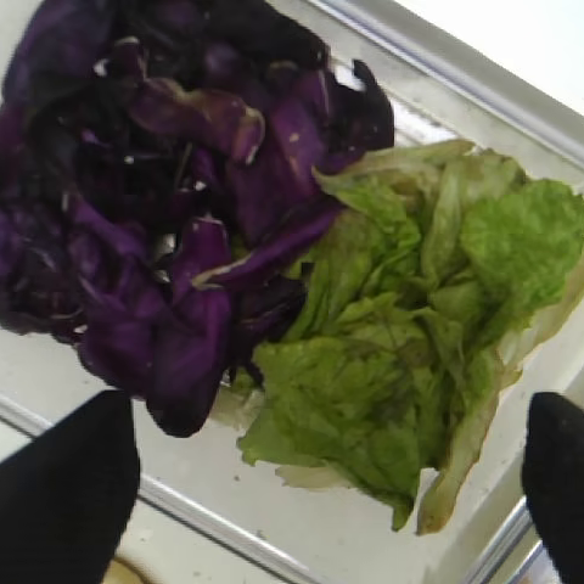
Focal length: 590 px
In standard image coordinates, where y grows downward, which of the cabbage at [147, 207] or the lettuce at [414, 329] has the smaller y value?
the cabbage
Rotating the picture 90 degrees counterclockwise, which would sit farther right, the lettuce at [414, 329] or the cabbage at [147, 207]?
the lettuce
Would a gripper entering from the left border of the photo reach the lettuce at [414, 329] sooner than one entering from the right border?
no
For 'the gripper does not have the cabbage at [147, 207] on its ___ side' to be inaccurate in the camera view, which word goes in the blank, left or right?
left
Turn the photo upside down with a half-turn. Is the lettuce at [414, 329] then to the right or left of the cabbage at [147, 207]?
left
